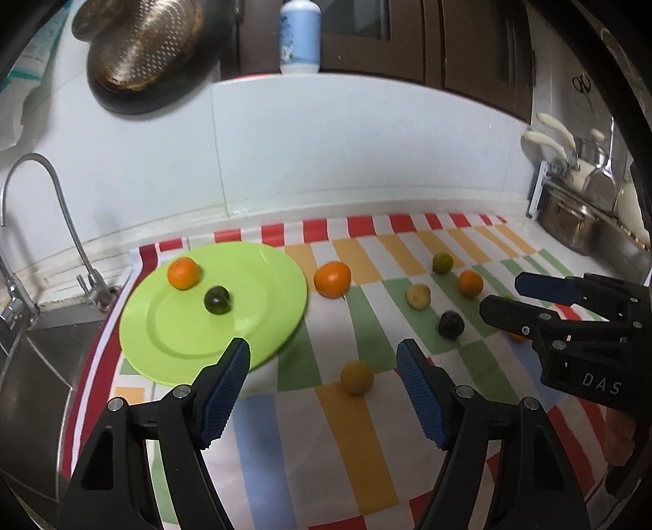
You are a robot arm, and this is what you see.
Does the width of the orange at pixel [331, 277] exceed 2.8 in? Answer: No.
How far is the orange at pixel [331, 277] to the green plate at pixel [170, 337] (inches)? Just the number. Answer: 7.0
